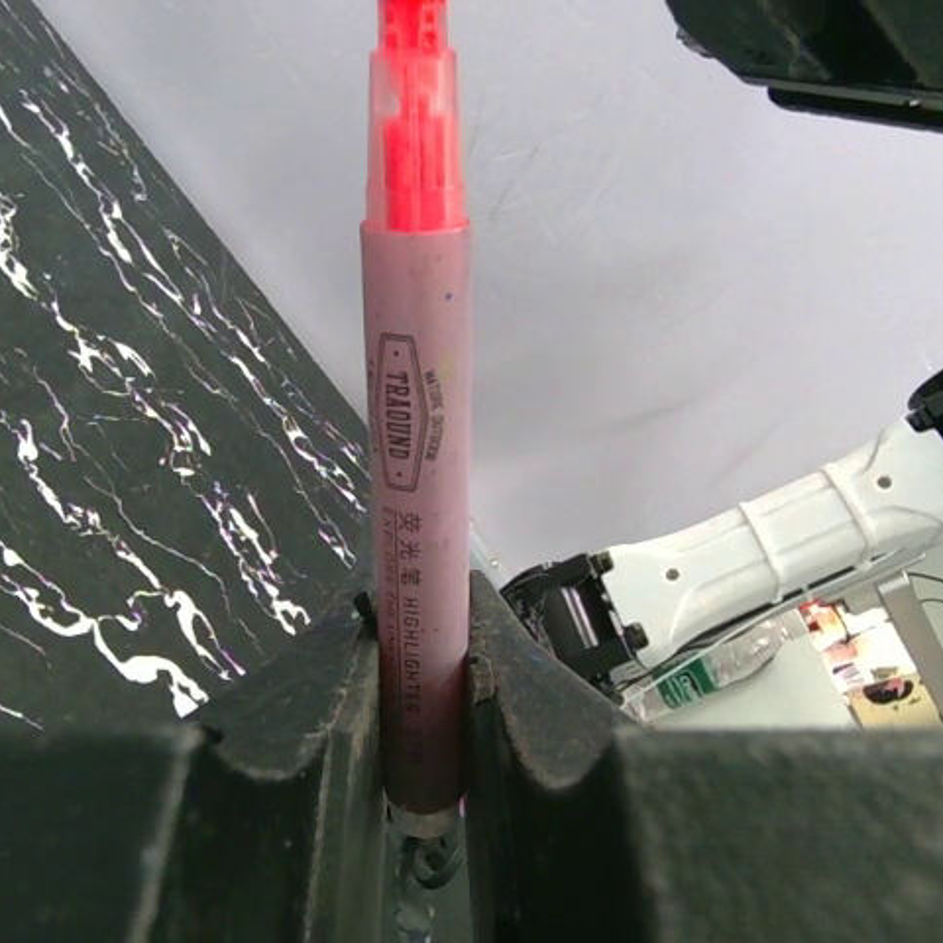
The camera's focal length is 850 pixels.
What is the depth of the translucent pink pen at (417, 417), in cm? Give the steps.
Physical span: about 1.0 cm
Edge pixels: (370, 419), (469, 416)
Apparent span = sqrt((469 - 370)^2 + (419 - 416)^2) = 99 px
Distance from the camera = focal length * physical span / apparent span = 850 * 1.0 / 99 = 8.6 cm
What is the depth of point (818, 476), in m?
0.461
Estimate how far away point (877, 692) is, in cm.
262.0
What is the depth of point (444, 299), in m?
0.085
